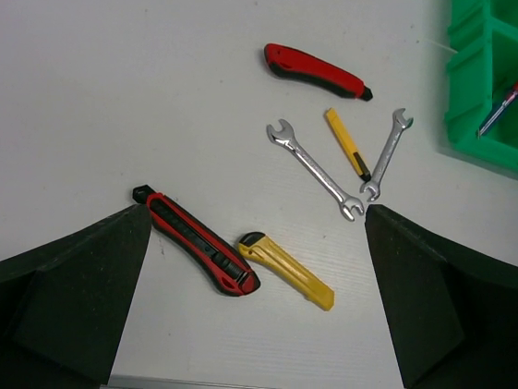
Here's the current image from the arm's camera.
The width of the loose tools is 0.031 meters.
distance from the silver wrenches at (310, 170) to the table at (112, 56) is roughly 0.260 meters
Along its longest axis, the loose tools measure 0.152 meters.
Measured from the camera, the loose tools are 0.357 meters away.
